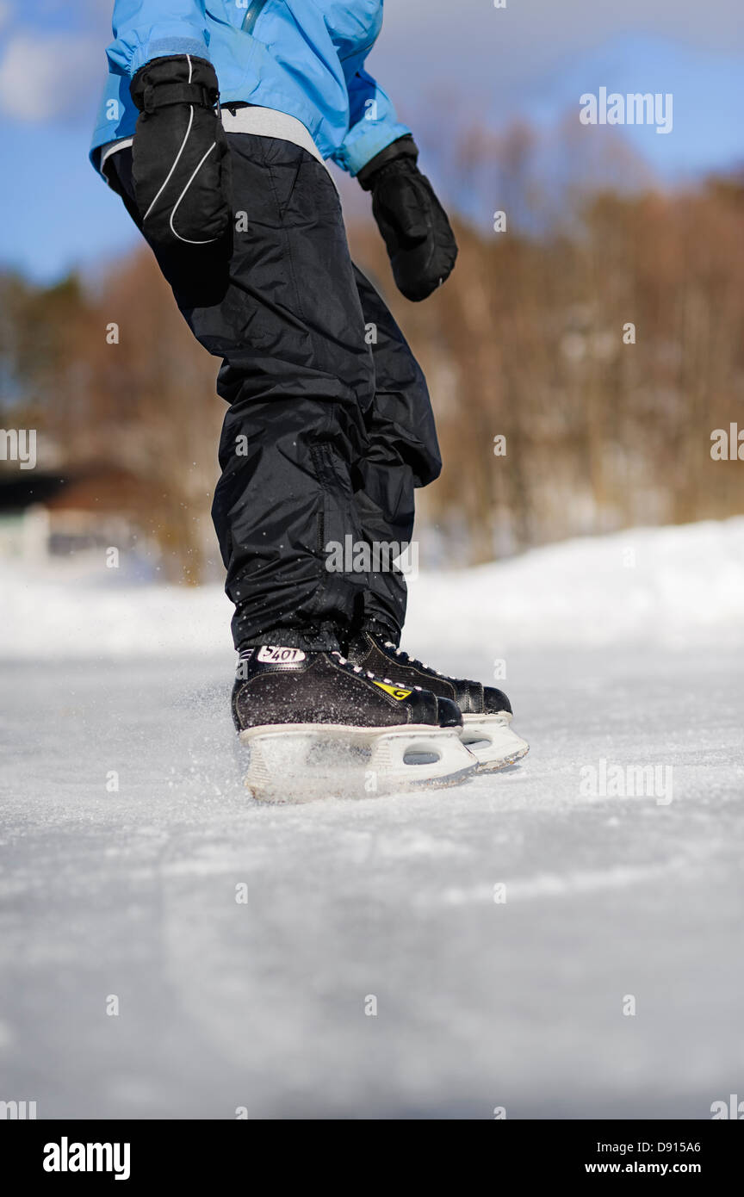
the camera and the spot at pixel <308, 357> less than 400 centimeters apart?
Yes
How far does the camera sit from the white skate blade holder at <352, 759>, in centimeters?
~169.5 centimeters
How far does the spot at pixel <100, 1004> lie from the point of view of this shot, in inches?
~45.0 inches
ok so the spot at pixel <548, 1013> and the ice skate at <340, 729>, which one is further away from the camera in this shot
The ice skate at <340, 729>
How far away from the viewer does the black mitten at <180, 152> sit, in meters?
~1.617 meters
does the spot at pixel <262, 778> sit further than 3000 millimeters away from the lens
No
